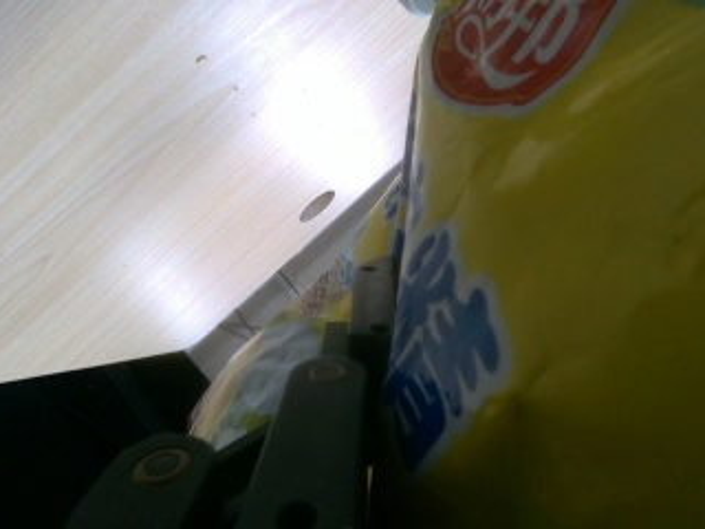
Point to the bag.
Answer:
[628,274]

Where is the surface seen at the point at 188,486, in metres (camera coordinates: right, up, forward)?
(-0.021, -0.028, 0.062)

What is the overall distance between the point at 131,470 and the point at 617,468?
60 mm

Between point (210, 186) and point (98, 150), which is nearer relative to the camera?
point (98, 150)

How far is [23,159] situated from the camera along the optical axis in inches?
9.40

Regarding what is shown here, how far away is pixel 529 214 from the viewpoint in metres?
0.064

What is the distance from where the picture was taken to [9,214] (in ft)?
0.861

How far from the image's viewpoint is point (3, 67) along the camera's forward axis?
196 millimetres

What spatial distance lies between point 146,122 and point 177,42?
48mm

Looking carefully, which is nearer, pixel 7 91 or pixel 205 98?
pixel 7 91

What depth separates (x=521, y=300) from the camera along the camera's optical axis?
6.3 centimetres

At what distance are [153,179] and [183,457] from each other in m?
0.267

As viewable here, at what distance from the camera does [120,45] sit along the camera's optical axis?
221 millimetres

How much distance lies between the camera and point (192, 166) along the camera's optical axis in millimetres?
312

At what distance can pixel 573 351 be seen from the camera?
0.185 ft

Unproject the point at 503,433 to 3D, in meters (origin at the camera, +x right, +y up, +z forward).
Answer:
(0.020, -0.022, 0.062)
